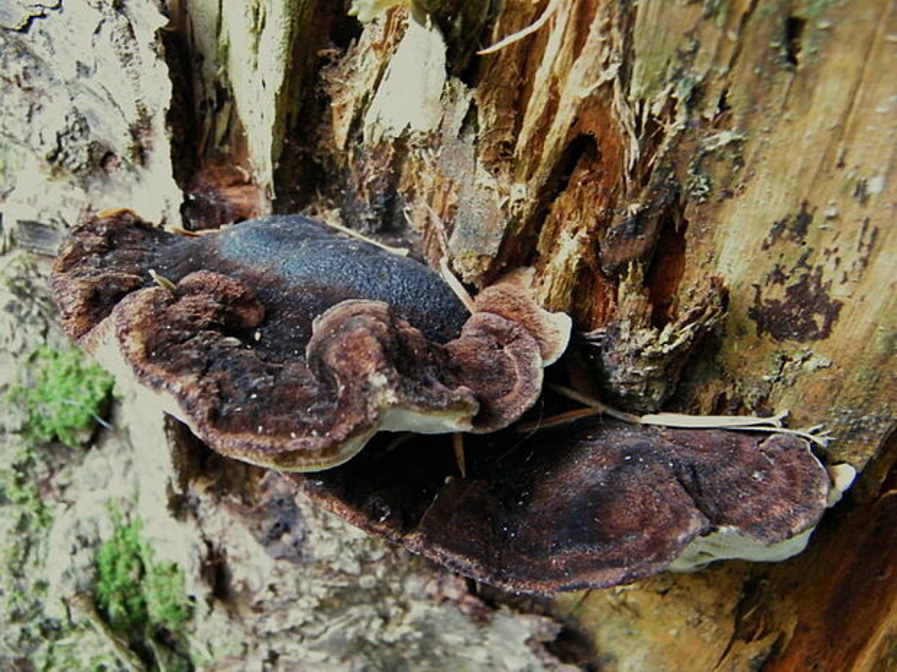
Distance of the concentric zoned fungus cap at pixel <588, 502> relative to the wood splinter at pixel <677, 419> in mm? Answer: 29 mm.
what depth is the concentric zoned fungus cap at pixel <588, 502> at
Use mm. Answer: 174 mm.
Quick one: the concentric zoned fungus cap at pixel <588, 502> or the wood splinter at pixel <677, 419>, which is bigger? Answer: The concentric zoned fungus cap.
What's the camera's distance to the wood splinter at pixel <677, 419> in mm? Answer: 188 mm.
